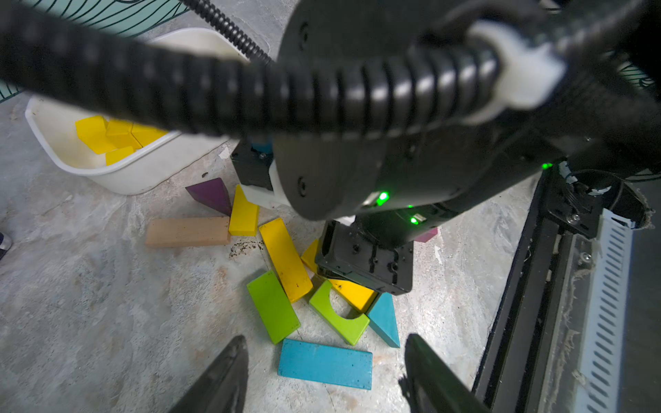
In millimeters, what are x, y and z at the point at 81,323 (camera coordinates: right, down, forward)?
(-247, 106, 234)

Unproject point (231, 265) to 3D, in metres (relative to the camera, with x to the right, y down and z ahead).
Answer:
(-0.110, 0.060, 0.269)

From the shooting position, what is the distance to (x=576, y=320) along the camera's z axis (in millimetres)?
269

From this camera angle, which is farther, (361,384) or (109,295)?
(109,295)

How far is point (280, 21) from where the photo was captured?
1.589 feet

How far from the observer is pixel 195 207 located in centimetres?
29.5

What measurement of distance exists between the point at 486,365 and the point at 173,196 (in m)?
0.409

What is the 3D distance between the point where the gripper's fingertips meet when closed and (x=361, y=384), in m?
0.165

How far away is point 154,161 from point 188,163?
0.048 meters

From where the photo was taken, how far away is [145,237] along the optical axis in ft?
0.899

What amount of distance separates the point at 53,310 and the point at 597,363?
0.579 meters

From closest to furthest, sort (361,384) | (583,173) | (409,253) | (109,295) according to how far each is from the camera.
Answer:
(409,253) < (361,384) < (109,295) < (583,173)

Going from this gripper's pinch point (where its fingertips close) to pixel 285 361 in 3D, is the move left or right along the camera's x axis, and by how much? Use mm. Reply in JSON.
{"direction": "left", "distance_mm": 39}

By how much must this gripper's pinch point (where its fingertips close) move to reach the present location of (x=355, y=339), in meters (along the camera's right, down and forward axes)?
(0.028, 0.065, 0.126)

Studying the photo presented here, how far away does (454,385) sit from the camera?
0.219 ft

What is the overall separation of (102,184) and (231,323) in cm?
20.4

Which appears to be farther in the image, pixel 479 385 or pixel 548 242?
pixel 548 242

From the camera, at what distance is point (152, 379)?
0.720 ft

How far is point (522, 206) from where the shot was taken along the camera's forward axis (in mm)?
338

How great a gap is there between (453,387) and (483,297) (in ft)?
0.868

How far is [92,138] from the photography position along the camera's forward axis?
292mm

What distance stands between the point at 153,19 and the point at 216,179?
0.434m

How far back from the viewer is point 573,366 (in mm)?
249

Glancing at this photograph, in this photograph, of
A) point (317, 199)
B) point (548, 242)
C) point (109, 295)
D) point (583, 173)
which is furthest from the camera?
point (583, 173)

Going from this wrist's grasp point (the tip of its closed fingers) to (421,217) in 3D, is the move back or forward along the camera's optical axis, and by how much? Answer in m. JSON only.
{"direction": "forward", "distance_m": 0.036}

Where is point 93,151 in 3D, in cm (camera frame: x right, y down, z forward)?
(-30.9, -7.3, 30.7)
